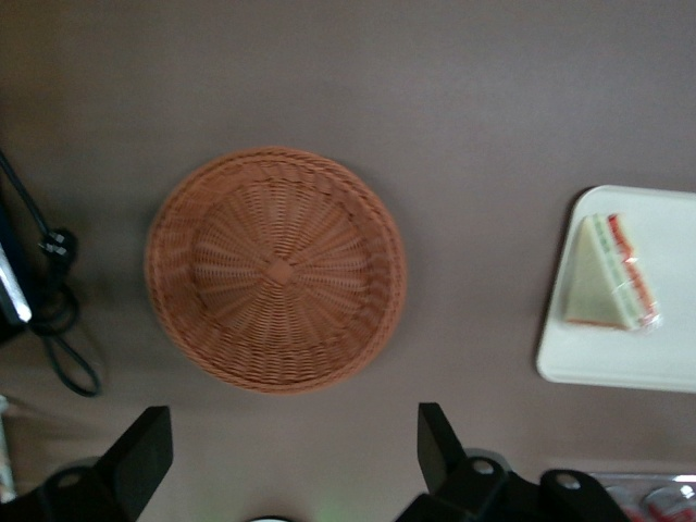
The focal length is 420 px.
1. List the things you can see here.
Woven basket, white tray, wrapped sandwich, black cables, black gripper
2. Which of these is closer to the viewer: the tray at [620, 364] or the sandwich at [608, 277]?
Should be the sandwich.
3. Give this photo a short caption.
Wicker basket beside a sandwich on a tray
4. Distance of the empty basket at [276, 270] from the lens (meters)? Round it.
The empty basket at [276, 270] sits about 0.52 m away.
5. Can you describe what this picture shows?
A robot's wrist camera looks down on a grey surface with a round woven basket, a wrapped sandwich on a white tray, and black cables, with the black gripper at the bottom edge.
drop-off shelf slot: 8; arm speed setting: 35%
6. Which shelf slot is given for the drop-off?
Slot 8
